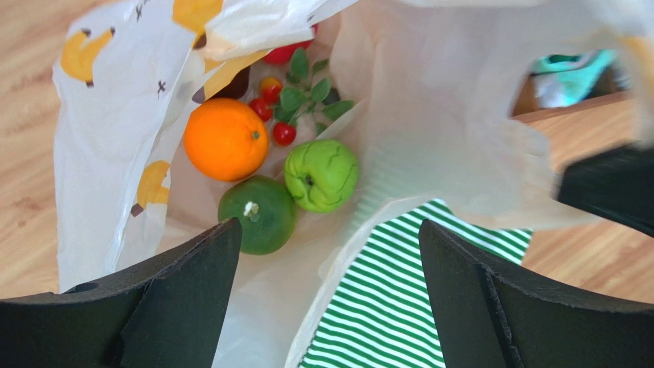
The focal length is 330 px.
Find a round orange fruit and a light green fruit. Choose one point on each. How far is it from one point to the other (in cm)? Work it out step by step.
Round orange fruit: at (226, 134), depth ≈ 27.9 cm
Light green fruit: at (321, 166), depth ≈ 28.8 cm
Gap across the image ≈ 8.4 cm
Depth gap = 28.8 - 27.9 = 0.9 cm
Distance = √(gap across the image² + depth gap²) = √(8.4² + 0.9²) = 8.4 cm
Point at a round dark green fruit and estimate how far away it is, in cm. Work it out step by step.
Position in the image: (257, 201)
Edge pixels: (238, 184), (282, 245)
Span in the image = √((282 - 238)² + (245 - 184)²) = 75 px
True span ≈ 6.9 cm
Distance = focal length · true span / span in the image = 330 · 6.9 / 75 = 30.4 cm
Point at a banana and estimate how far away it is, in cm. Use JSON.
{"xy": [80, 54], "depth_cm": 23.8}
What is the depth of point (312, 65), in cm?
35.2
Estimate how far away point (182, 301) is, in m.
0.092
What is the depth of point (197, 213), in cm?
34.0
